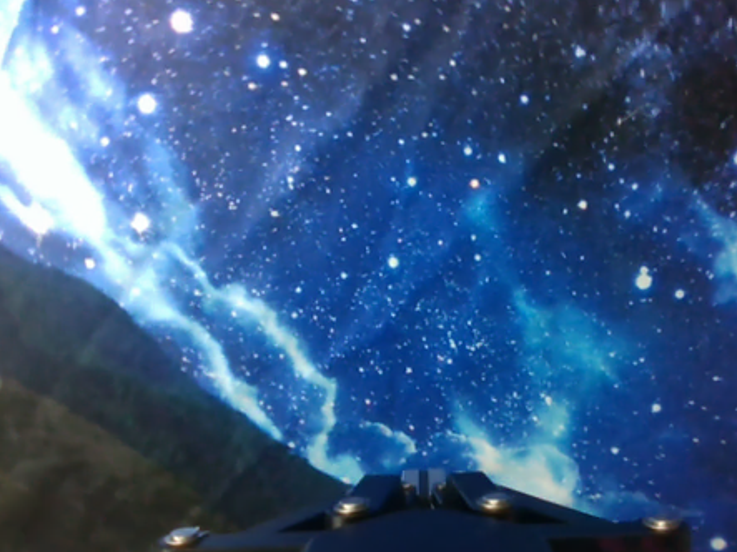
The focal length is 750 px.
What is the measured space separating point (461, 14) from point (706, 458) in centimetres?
24.8

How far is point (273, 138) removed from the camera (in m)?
0.348

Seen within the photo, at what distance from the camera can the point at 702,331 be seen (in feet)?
1.158

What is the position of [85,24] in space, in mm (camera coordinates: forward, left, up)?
(343, 123, 110)

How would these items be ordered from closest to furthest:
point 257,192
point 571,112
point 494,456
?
point 571,112, point 257,192, point 494,456

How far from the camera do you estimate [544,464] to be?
1.237 feet

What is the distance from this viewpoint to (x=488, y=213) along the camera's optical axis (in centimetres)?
34.7

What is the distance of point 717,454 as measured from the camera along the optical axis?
36.8 centimetres

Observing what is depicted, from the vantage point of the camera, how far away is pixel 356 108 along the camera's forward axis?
1.118 feet

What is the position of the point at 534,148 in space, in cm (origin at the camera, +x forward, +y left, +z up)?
(33.8, -7.6, 5.8)

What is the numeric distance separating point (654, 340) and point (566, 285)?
0.052 metres

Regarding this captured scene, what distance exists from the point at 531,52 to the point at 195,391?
22.7 centimetres

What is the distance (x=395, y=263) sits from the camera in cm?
35.7

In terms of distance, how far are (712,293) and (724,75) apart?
0.101 meters

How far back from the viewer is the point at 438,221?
0.350m

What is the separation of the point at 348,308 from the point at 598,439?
5.60 inches

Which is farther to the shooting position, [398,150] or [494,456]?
[494,456]

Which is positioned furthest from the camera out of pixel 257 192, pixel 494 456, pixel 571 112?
pixel 494 456

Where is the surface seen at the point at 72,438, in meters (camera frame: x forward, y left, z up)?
(0.392, 0.147, -0.081)

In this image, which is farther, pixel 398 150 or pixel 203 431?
pixel 203 431

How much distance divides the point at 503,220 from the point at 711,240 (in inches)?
3.88

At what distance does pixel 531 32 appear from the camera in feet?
1.067

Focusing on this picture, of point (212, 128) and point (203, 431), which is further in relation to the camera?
point (203, 431)
